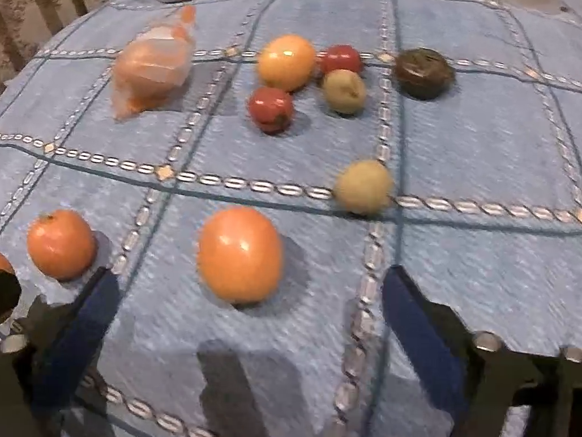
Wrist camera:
Is it the dark round fruit at pixel (x=424, y=73) or the orange fruit at pixel (x=241, y=255) that's farther from the camera?
dark round fruit
i need the depth for the lone greenish-yellow fruit at pixel (x=363, y=187)
Answer in cm.
15.4
What's the orange fruit at pixel (x=241, y=255)'s width? Answer in cm.
3.6
Now find how far the lone greenish-yellow fruit at pixel (x=363, y=187) is from the yellow-orange fruit at pixel (x=286, y=62). Answer in cm.
10.6
